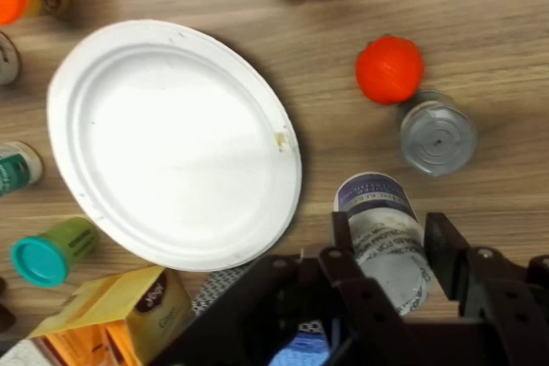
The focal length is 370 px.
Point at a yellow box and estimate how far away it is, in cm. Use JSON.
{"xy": [157, 312], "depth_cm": 34.2}
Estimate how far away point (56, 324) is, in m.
0.338
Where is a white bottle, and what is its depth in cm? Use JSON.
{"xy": [382, 218], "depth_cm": 17.8}
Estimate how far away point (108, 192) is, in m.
0.343
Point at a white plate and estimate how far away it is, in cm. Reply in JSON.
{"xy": [172, 153], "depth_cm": 32.8}
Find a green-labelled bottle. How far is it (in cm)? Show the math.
Pixel: (14, 170)
Edge pixels: (18, 141), (18, 189)
Span in the image = 189 - 141 = 48 px
Real span ≈ 4.5 cm
Distance from the camera = focal length * real span / span in the image = 370 * 4.5 / 48 = 34.7 cm
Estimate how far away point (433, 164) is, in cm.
23.6
